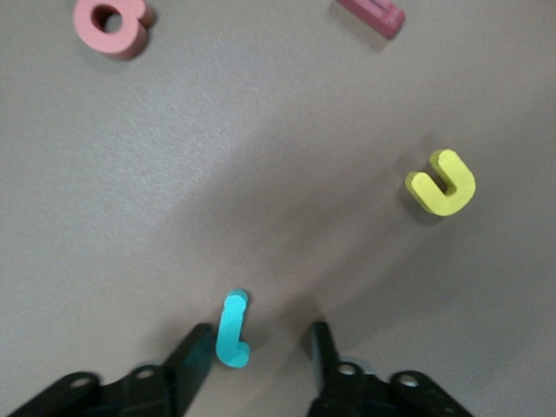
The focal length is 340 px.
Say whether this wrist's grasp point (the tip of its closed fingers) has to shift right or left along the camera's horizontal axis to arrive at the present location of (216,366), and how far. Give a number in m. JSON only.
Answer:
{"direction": "left", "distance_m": 0.019}

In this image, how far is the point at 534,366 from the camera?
0.159 m

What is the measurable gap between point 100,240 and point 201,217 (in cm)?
4.6

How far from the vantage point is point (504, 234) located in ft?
0.498

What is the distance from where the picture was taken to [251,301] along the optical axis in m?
0.151

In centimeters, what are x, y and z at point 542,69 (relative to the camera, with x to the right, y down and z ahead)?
(11.3, -6.2, 14.4)

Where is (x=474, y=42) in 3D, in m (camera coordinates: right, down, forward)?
(0.083, -0.072, 0.142)

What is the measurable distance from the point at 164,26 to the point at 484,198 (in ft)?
0.513

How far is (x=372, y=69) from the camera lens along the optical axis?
14.2 centimetres

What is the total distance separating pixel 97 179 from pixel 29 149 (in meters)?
0.031

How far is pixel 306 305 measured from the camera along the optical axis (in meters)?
0.152

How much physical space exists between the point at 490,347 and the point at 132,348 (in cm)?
16.6

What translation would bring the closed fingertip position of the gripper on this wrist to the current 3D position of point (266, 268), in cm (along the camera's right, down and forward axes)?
(0.4, -3.7, -1.4)

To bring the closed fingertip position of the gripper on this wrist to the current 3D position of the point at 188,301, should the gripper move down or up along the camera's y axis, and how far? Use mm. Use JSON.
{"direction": "up", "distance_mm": 23}

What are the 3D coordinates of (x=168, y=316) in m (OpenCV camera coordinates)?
(-0.051, 0.047, 0.151)

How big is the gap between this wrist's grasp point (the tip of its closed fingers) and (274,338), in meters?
0.014

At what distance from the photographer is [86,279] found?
0.485 feet

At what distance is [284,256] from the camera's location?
5.89 inches

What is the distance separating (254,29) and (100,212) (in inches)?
4.00

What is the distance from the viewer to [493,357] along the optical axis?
0.158 meters

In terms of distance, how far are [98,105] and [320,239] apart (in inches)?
4.33

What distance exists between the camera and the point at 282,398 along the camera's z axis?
0.157 metres
